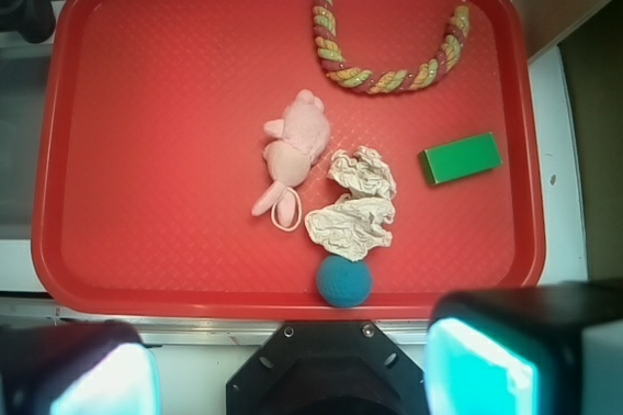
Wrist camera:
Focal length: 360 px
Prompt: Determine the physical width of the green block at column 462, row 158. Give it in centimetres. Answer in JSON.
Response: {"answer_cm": 3.0}

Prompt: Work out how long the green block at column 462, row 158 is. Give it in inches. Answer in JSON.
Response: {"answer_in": 2.7}

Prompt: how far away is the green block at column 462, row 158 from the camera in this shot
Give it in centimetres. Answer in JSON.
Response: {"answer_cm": 30.2}

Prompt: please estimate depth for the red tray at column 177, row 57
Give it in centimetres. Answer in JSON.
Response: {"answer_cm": 32.4}

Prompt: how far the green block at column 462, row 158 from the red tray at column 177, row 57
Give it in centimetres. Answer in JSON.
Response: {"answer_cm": 26.6}

